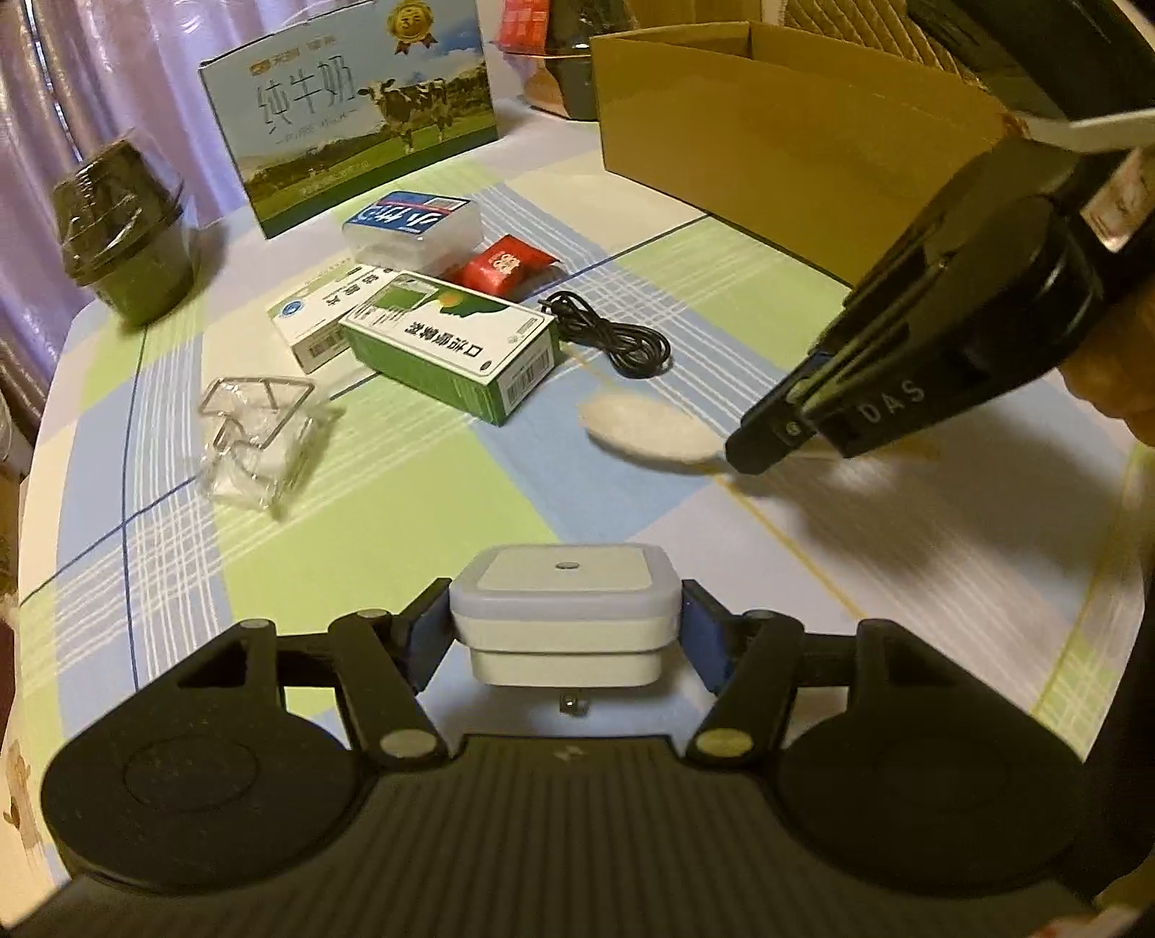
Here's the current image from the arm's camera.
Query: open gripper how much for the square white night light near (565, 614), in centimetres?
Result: Roughly 5.7 cm.
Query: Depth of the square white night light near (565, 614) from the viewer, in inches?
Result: The square white night light near (565, 614) sits about 4.9 in away.
